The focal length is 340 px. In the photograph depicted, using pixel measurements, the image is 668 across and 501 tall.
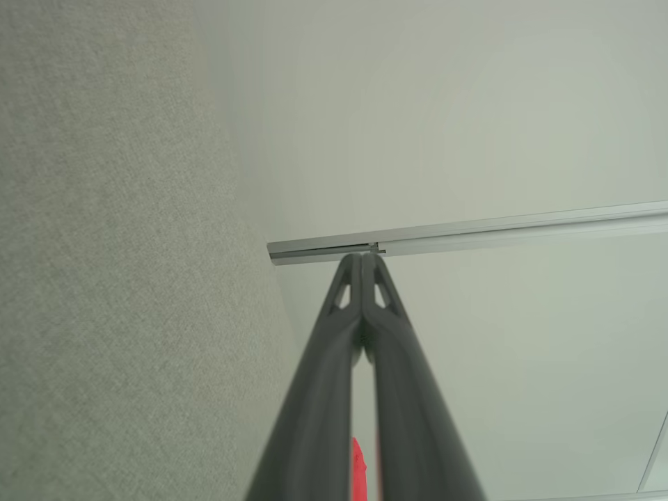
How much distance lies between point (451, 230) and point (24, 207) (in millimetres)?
695

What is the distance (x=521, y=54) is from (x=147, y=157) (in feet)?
2.063

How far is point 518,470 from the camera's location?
1055mm

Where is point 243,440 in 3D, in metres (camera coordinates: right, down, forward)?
(-0.081, 0.172, 0.322)

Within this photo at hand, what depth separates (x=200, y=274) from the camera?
289 millimetres

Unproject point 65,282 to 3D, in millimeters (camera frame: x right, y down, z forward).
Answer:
(-130, 16, 177)

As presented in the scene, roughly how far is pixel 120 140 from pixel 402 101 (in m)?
0.526

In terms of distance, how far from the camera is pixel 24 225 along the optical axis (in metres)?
0.161

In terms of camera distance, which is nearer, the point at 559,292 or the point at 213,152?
the point at 213,152

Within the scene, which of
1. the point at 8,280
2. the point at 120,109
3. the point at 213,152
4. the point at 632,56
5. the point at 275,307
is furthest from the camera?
the point at 632,56

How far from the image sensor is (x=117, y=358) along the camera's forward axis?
20.3cm

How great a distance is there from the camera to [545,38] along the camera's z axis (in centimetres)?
54.3

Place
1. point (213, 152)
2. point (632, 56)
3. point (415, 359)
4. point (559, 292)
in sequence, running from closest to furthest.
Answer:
point (415, 359) < point (213, 152) < point (632, 56) < point (559, 292)

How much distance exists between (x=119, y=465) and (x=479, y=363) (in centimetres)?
88.2

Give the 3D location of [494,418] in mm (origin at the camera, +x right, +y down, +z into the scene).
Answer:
(480, 504, 982)

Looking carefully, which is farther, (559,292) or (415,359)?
(559,292)

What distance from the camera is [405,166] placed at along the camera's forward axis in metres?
0.680

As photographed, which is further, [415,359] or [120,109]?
[120,109]

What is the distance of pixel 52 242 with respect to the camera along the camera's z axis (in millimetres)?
173

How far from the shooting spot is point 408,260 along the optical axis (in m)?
0.781

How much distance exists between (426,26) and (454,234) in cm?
41.0

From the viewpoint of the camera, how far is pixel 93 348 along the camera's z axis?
7.42 inches

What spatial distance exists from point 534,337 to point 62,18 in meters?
0.983
